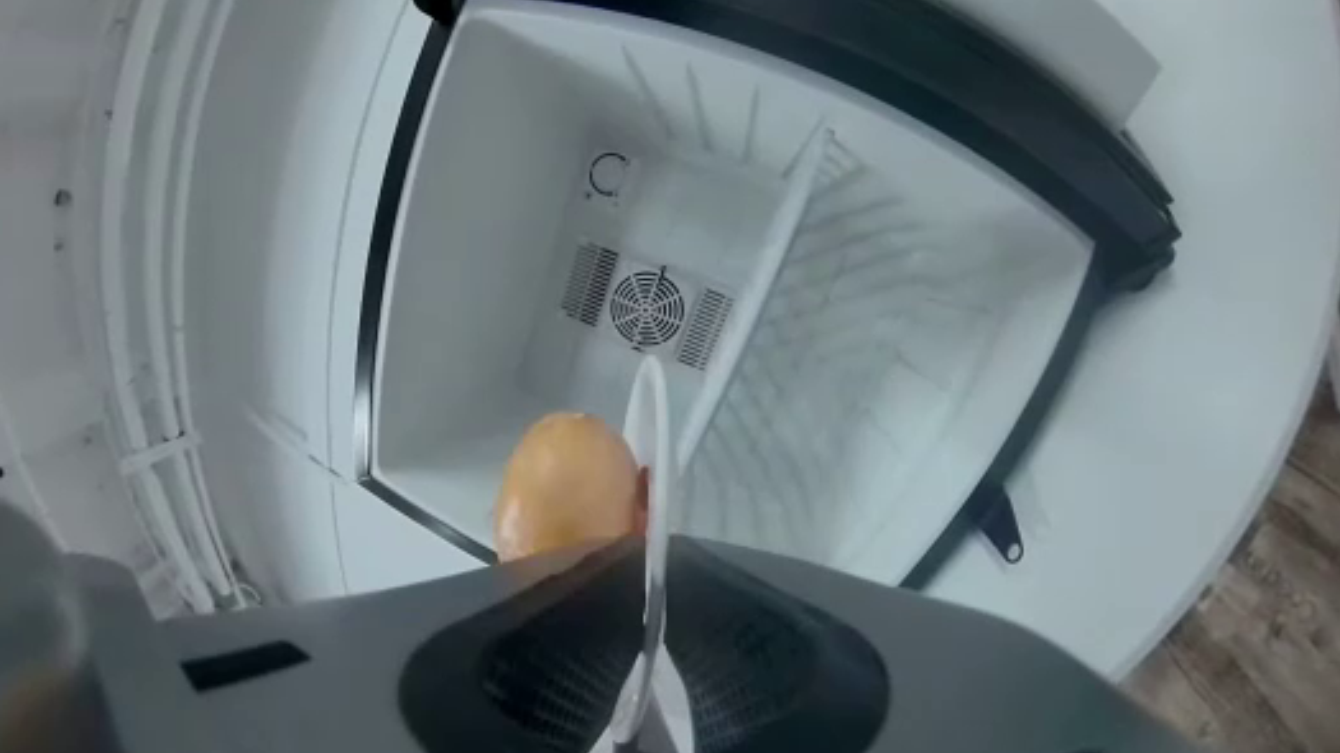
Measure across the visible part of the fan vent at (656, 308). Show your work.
Actual span ≈ 8.2 cm
Edges: (611, 308), (685, 308)
Span in the image = 685 − 611 = 74 px
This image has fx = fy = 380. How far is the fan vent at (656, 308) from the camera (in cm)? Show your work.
Distance from the camera = focal length × actual span / span in the image = 380 × 8.2 / 74 = 42.1 cm
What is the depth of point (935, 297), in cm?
31.1
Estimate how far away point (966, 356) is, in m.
0.244
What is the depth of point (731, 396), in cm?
42.7
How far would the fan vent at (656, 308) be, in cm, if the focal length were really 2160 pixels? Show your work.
Distance from the camera = focal length × actual span / span in the image = 2160 × 8.2 / 74 = 239.4 cm
